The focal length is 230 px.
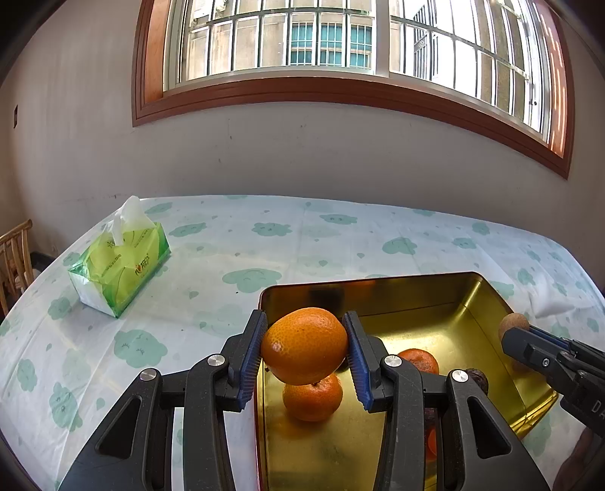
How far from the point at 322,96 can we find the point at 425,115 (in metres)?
0.259

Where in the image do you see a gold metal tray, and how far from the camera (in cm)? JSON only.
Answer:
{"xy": [472, 302], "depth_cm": 21.7}

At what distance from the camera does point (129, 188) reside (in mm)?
653

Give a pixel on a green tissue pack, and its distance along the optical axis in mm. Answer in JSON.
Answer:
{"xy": [121, 260], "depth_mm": 208}

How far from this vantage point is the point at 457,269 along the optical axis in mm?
299

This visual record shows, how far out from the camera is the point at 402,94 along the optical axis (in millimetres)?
424

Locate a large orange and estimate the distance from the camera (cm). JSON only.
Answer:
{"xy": [304, 351], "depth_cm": 9.1}

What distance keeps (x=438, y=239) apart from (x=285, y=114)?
0.453m

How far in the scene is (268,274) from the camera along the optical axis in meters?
0.280

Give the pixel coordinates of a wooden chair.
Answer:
(13, 257)

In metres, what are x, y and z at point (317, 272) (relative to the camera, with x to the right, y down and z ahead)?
(0.016, 0.020, 0.287)

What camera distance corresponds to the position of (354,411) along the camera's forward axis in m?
0.144

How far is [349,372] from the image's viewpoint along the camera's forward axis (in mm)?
173

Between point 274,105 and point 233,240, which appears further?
point 274,105

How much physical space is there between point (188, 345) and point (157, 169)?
66.9cm

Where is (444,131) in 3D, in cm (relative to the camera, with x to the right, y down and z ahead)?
(36.5, -32.2, 45.8)

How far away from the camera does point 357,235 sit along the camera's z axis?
369mm

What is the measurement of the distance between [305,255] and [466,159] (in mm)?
542

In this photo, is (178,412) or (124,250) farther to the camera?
(124,250)

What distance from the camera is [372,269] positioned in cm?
29.4

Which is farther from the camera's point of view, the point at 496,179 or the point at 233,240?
the point at 496,179
